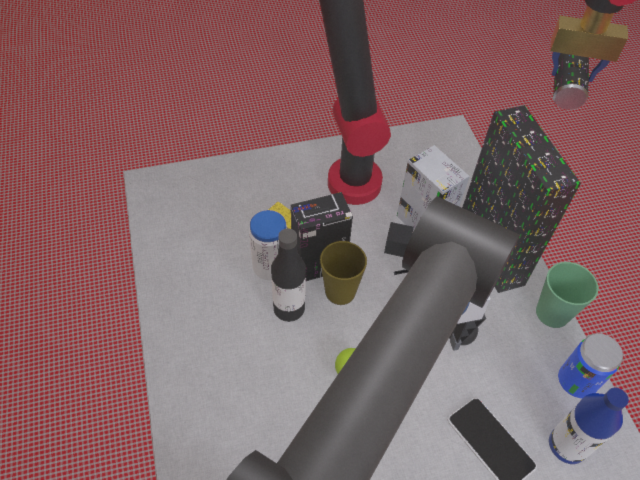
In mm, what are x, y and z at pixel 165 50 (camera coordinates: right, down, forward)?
(-749, -918, 3102)

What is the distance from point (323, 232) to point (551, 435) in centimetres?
51.4

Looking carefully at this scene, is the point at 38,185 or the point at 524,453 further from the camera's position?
the point at 38,185

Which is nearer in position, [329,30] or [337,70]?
[329,30]

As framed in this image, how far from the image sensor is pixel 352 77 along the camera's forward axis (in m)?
1.105

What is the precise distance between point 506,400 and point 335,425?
2.093ft

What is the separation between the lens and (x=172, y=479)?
40.30 inches

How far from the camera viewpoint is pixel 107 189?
2.582 metres

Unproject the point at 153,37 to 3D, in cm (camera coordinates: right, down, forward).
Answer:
(-82.1, -99.9, 315.8)

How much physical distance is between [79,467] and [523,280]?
1.459 metres

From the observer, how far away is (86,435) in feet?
6.555

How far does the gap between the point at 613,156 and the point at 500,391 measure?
2.001 meters

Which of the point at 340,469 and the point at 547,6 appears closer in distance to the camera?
the point at 340,469

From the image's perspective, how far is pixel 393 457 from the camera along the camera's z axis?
105.4 centimetres

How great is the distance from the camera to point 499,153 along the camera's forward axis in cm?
111.4

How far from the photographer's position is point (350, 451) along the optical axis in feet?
1.839

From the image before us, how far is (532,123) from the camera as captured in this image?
3.556 ft
